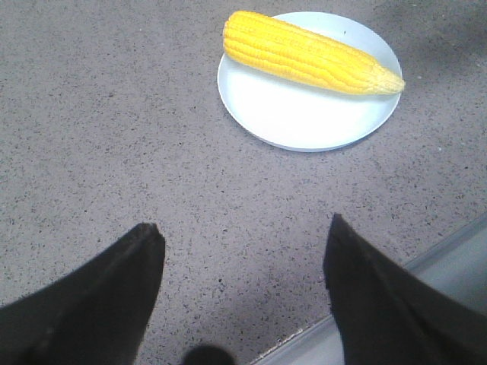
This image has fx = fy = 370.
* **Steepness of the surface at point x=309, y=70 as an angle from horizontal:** 73°
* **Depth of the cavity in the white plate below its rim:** 1.6cm
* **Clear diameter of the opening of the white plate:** 17.6cm
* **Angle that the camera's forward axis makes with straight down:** 28°
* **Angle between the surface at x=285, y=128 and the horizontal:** 7°
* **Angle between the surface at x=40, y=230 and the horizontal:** 0°
